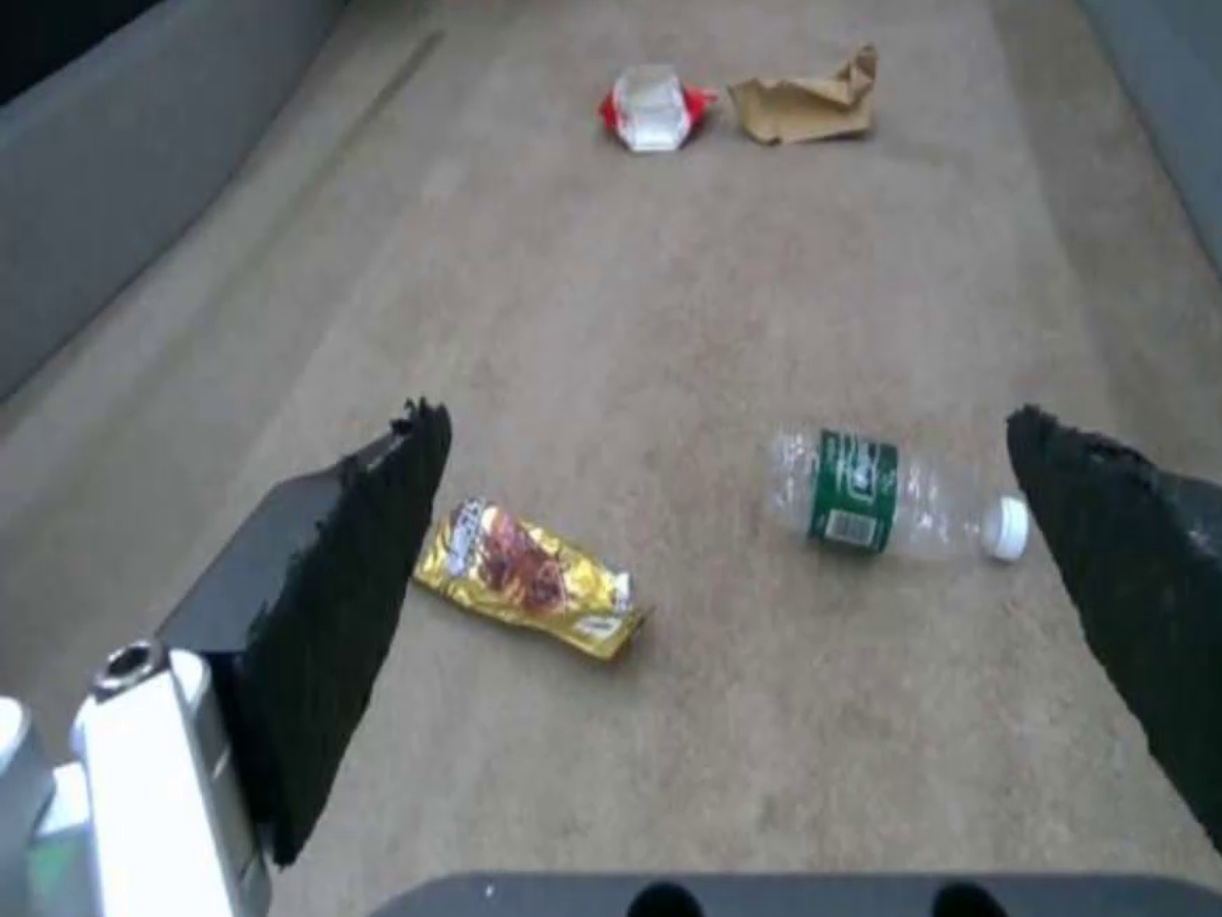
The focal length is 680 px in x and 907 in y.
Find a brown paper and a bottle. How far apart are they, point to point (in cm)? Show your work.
Brown paper: at (796, 110), depth ≈ 84.9 cm
Bottle: at (842, 488), depth ≈ 45.6 cm
Gap in the image plane ≈ 33.2 cm
Depth gap = 84.9 - 45.6 = 39.3 cm
Distance = √(gap in the image plane² + depth gap²) = √(33.2² + 39.3²) = 51.4 cm
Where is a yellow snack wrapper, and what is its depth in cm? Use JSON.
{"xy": [492, 561], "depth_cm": 52.7}
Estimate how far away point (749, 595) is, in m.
0.49
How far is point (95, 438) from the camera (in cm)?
69.8
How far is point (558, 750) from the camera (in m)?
0.44
